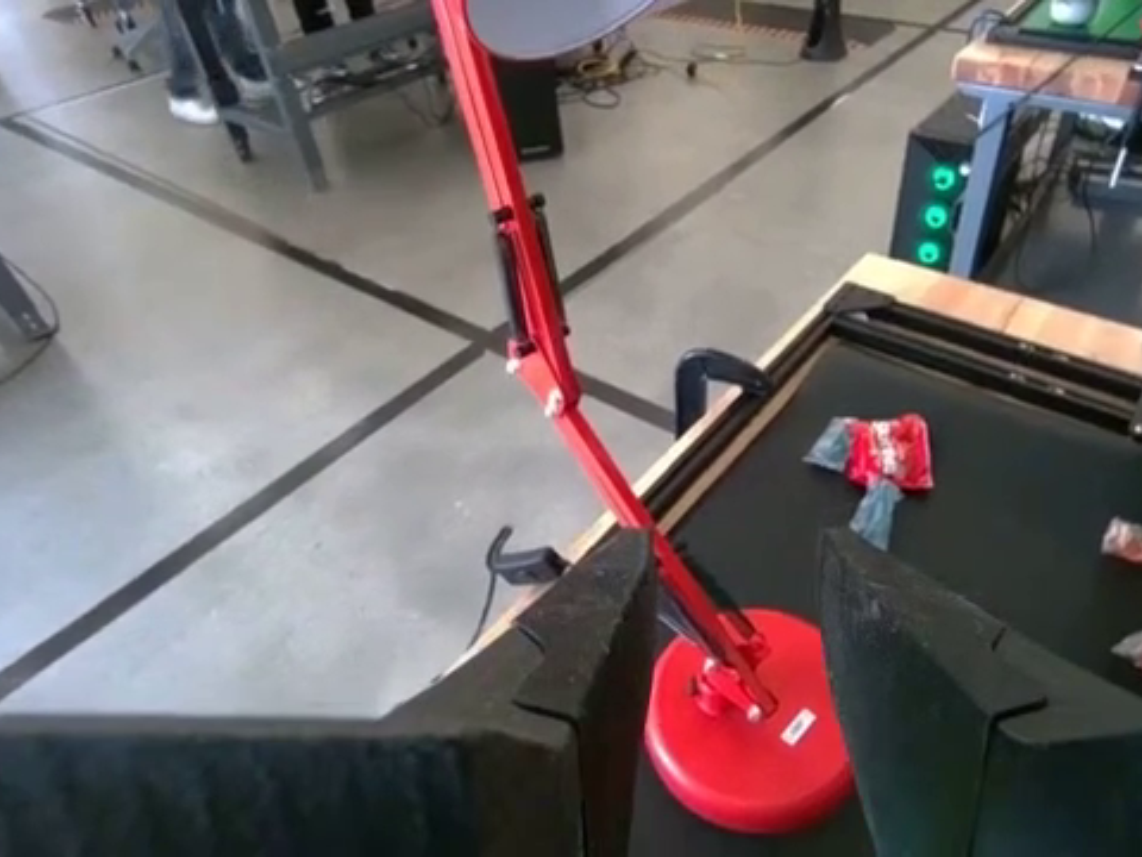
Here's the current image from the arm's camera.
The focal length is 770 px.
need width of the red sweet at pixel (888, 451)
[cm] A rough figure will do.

7 centimetres.

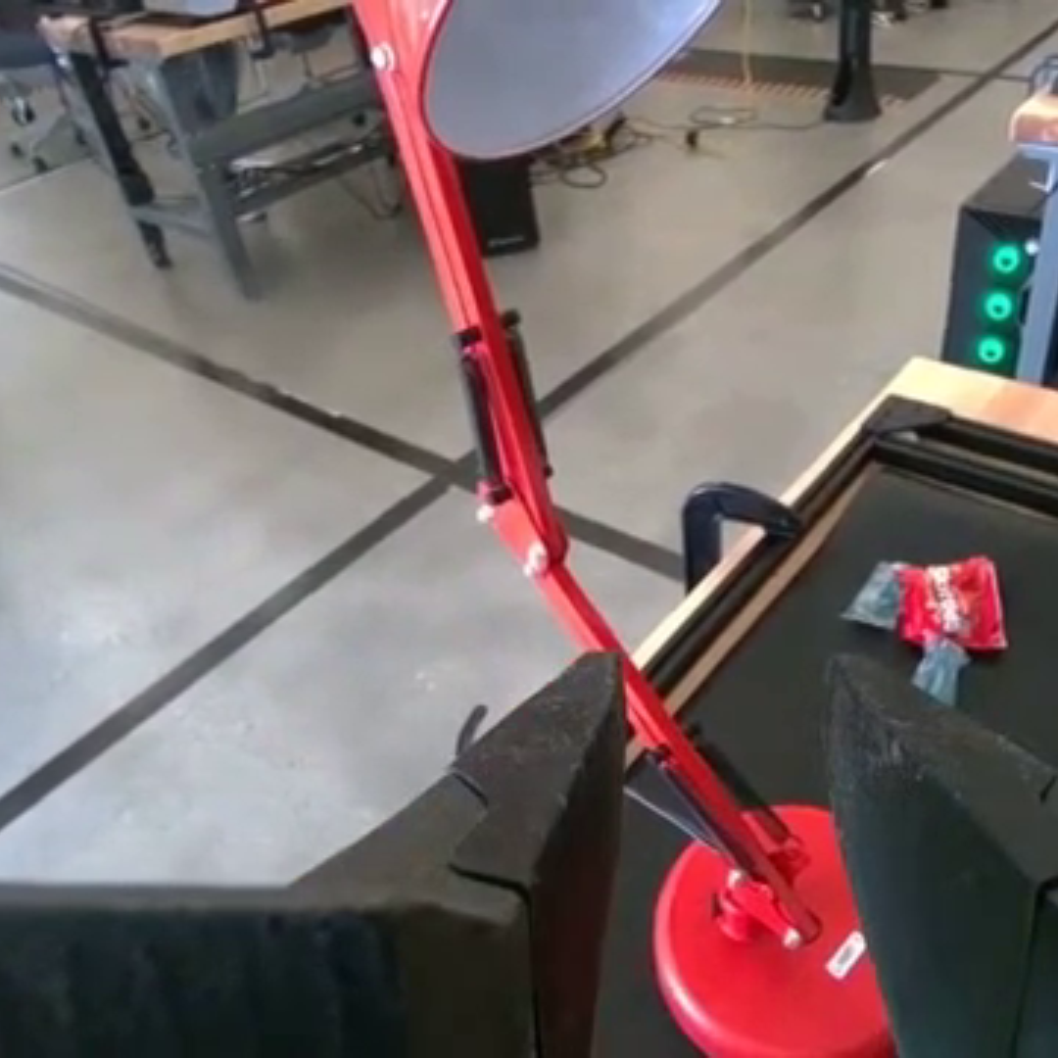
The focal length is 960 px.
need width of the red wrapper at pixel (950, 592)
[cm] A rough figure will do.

7 centimetres.

